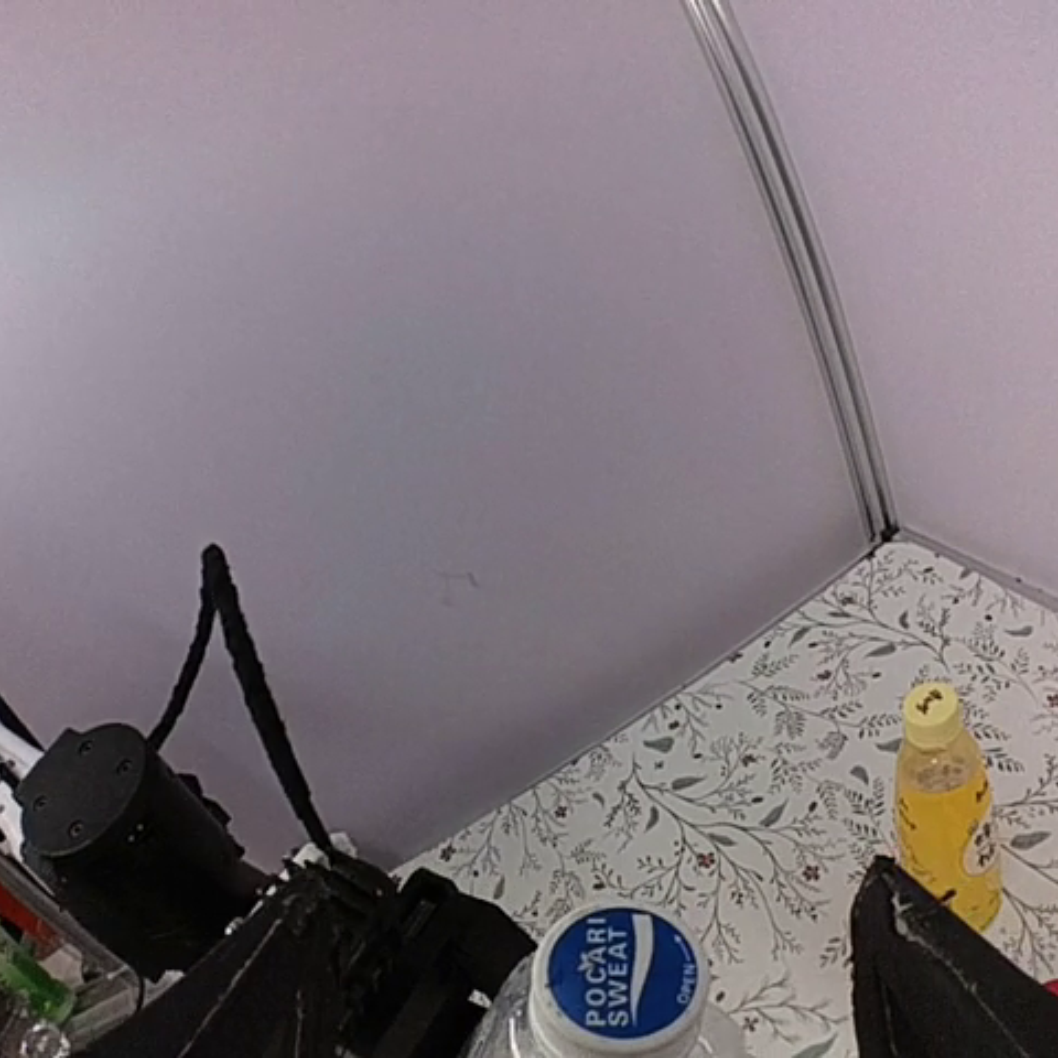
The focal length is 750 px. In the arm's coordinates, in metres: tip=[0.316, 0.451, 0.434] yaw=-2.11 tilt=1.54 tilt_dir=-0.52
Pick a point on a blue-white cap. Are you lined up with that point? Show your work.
Blue-white cap: pixel (620, 968)
Spot straight below the gripper: (657, 986)
Gap right in the image ≈ -0.005 m
Gap up in the image ≈ 0.003 m
Image right, in the arm's axes = (cos(yaw), sin(yaw)) = (cos(-2.11), sin(-2.11)) = (-0.513, -0.858)
Image up, in the arm's axes = (-sin(yaw), cos(yaw)) = (0.858, -0.513)
Move = gap right * image right + gap up * image up = -0.005 * (-0.513, -0.858) + 0.003 * (0.858, -0.513) = (0.005, 0.003) m
Target = tip + move = (0.316, 0.451) + (0.005, 0.003) = (0.321, 0.454) m
Distance to move = sqrt(0.005^2 + 0.003^2) = 0.006 m
Lined up (within 0.02 m)? 0.006 < 0.02, so yes
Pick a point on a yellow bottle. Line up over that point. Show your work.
Yellow bottle: pixel (948, 849)
Spot straight below the gripper: (657, 986)
Gap right in the image ≈ 0.090 m
Gap up in the image ≈ 0.174 m
Image right, in the arm's axes = (cos(yaw), sin(yaw)) = (cos(-2.11), sin(-2.11)) = (-0.513, -0.858)
Image up, in the arm's axes = (-sin(yaw), cos(yaw)) = (0.858, -0.513)
Move = gap right * image right + gap up * image up = 0.090 * (-0.513, -0.858) + 0.174 * (0.858, -0.513) = (0.103, -0.166) m
Target = tip + move = (0.316, 0.451) + (0.103, -0.166) = (0.419, 0.285) m
Distance to move = sqrt(0.103^2 + (-0.166)^2) = 0.195 m
Lined up already (within 0.02 m)? 0.195 >= 0.02, so no
